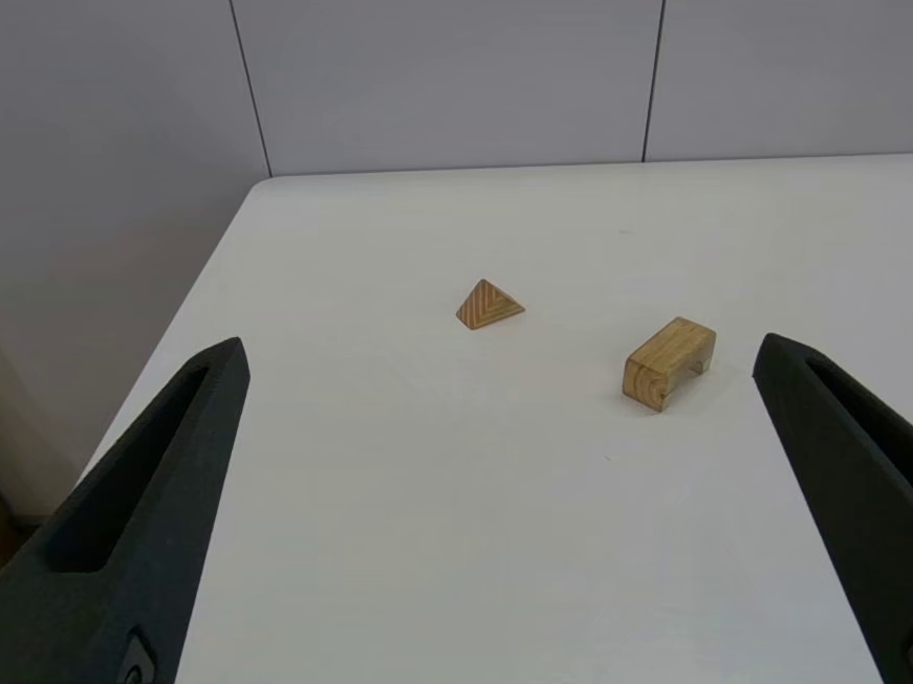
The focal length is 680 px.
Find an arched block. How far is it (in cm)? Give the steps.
Position in the image: (667, 362)
Edges: (629, 397), (707, 327)
Size in the image = √((707 − 629)² + (397 − 327)²) = 105 px
Physical size ≈ 6.7 cm
Depth = focal length × physical size / size in the image = 680 × 6.7 / 105 = 43.4 cm
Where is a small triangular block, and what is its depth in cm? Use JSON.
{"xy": [490, 306], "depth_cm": 50.4}
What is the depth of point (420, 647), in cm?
31.0
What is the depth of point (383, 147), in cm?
70.4
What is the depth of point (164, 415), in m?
0.10
